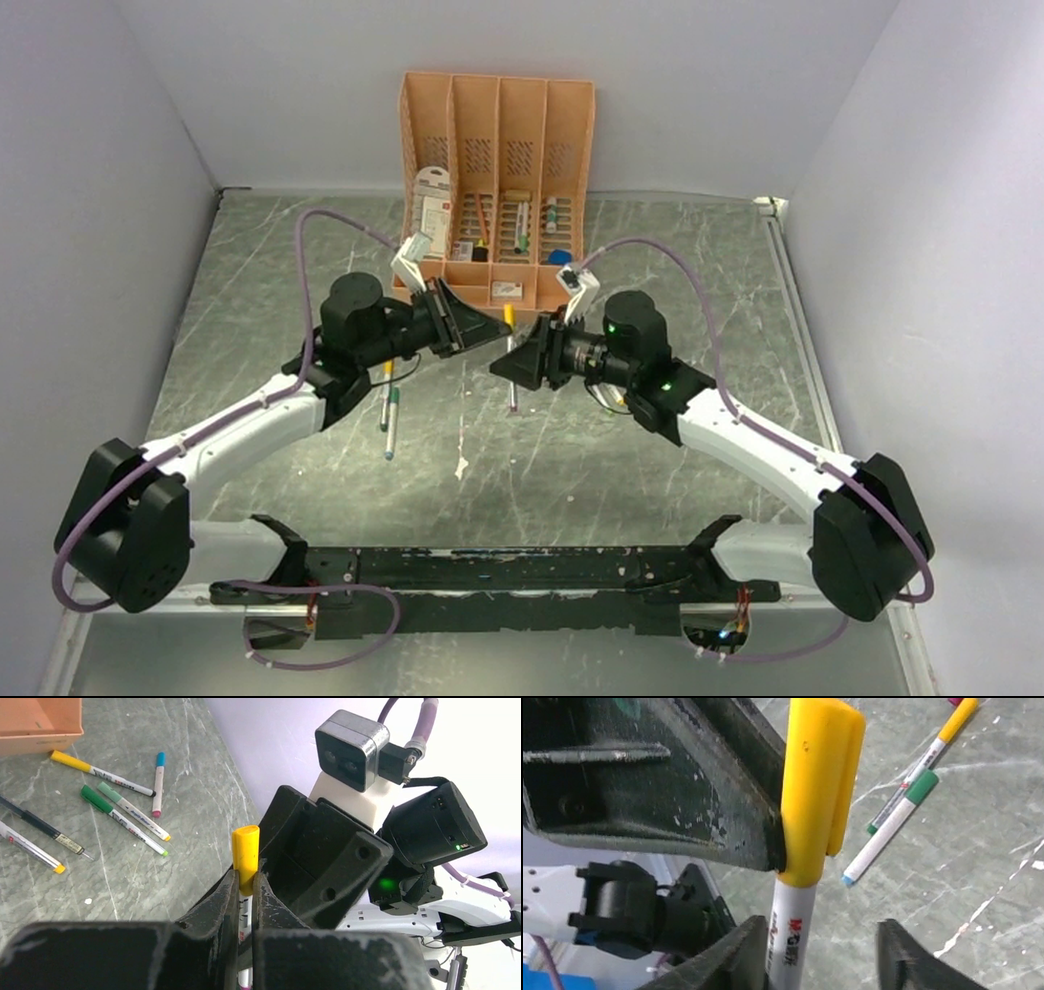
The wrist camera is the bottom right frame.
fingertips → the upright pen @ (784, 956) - 4 cm.
